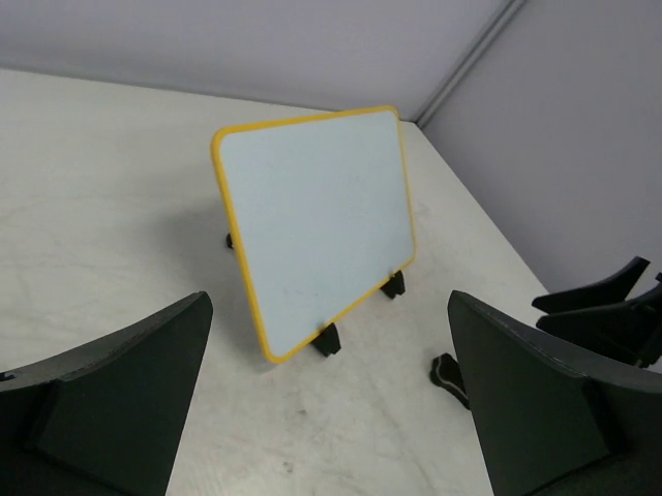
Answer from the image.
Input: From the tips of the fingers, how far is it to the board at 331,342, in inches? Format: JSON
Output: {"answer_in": 10.0}
